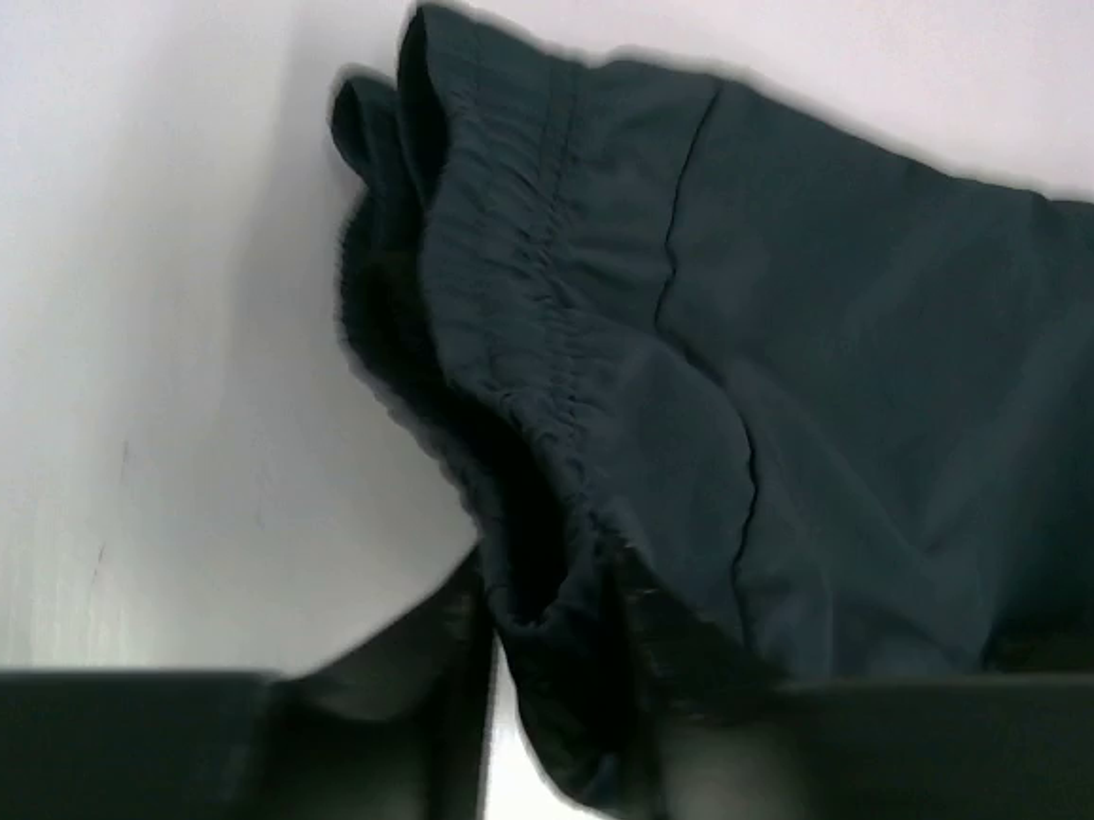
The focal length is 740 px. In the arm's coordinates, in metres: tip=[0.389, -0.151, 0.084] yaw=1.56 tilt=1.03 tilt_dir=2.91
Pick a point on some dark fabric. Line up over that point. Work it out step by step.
Dark fabric: pixel (693, 330)
Spot straight below the gripper: (537, 542)
Error right in the picture ~ 0.063 m
Error up in the picture ~ 0.061 m
Picture right, in the arm's axes = (cos(yaw), sin(yaw)) = (cos(1.56), sin(1.56)) = (0.011, 1.000)
Picture up, in the arm's axes = (-sin(yaw), cos(yaw)) = (-1.000, 0.011)
Move = error right * picture right + error up * picture up = 0.063 * (0.011, 1.000) + 0.061 * (-1.000, 0.011) = (-0.060, 0.064) m
Goal = tip + move = (0.389, -0.151) + (-0.060, 0.064) = (0.329, -0.087) m
Distance to move = sqrt((-0.060)**2 + 0.064**2) = 0.088 m
Lined up to begin with (within 0.02 m)? 0.088 >= 0.02, so no
